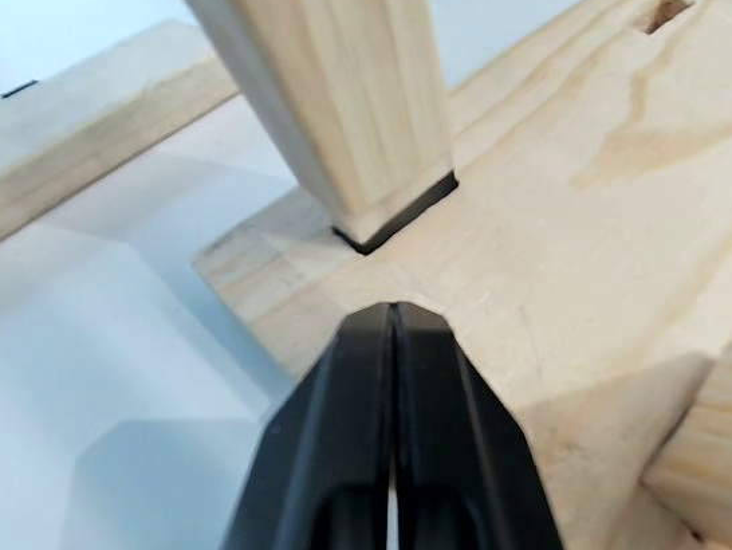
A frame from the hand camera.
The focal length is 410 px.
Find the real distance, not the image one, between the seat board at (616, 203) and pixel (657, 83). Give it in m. 0.056 m
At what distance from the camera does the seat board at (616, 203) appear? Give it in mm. 116 mm
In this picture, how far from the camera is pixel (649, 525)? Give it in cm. 7.5 cm
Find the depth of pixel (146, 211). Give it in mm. 169 mm
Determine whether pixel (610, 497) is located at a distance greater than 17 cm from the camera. no
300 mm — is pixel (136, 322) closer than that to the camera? yes
